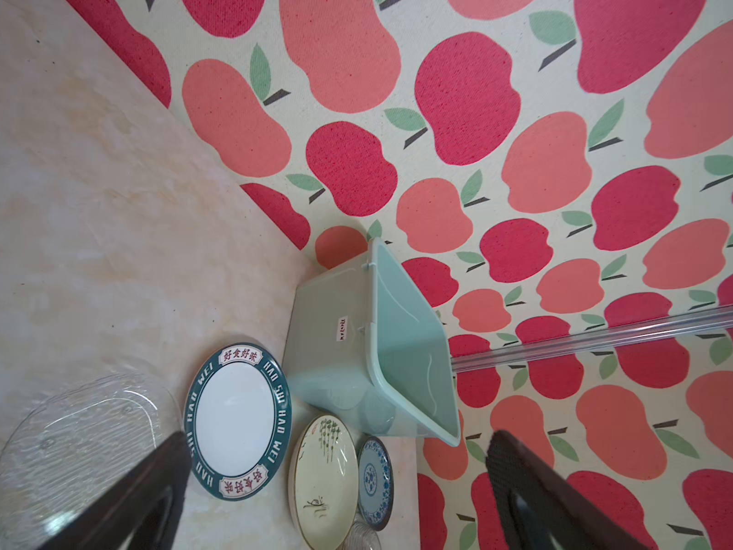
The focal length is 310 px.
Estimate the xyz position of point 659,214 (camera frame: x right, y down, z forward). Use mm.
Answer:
(544, -107, 623)

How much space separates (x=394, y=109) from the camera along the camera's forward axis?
47.3 cm

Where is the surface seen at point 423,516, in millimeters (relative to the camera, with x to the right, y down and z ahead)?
(147, 603, 847)

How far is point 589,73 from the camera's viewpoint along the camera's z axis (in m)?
0.45

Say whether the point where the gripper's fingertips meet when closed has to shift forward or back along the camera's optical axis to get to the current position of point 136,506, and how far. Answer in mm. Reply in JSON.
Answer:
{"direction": "back", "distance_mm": 29}

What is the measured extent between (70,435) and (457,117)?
59.3 centimetres

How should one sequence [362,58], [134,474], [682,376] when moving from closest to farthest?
1. [134,474]
2. [362,58]
3. [682,376]

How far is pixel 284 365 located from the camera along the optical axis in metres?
0.51

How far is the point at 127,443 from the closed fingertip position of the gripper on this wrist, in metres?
0.33

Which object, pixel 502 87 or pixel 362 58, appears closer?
pixel 362 58

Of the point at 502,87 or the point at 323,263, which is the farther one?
the point at 323,263

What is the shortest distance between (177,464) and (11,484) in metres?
0.28

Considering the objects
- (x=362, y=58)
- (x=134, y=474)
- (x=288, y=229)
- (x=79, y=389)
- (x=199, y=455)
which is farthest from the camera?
(x=288, y=229)

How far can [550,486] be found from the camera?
74mm

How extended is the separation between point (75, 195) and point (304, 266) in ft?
1.30

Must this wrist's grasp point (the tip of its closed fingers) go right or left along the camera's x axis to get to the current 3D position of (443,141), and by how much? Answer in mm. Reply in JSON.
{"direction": "right", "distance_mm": 133}

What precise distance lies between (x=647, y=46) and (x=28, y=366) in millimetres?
773

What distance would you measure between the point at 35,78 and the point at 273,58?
271 millimetres

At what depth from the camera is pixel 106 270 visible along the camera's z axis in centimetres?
31.6

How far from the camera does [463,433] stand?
0.91 meters

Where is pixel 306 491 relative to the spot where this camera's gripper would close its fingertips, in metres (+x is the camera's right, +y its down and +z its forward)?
(-0.087, 0.270, 0.390)

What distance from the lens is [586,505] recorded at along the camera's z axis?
0.228 feet

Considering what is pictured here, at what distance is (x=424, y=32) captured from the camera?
0.40m

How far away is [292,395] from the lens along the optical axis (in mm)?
519

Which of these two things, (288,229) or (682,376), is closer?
(288,229)

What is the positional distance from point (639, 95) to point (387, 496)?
0.79m

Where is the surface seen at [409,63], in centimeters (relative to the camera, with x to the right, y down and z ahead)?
(5.8, -27.5, 42.9)
